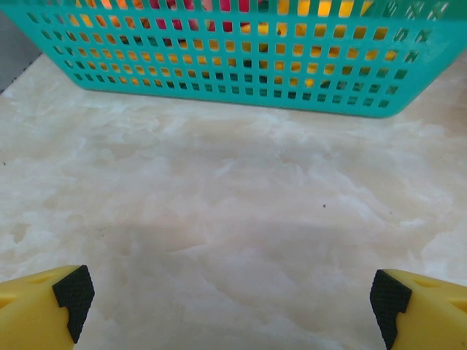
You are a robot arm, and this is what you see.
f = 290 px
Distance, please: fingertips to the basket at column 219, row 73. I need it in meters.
Something like 0.17 m.
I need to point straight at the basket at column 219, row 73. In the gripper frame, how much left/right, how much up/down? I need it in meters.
Shift 0.01 m to the left and 0.05 m up.
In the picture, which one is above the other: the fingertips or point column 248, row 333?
The fingertips appear above point column 248, row 333 in the picture.
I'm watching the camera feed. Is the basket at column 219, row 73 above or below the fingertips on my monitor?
In the image, the basket at column 219, row 73 is above the fingertips.
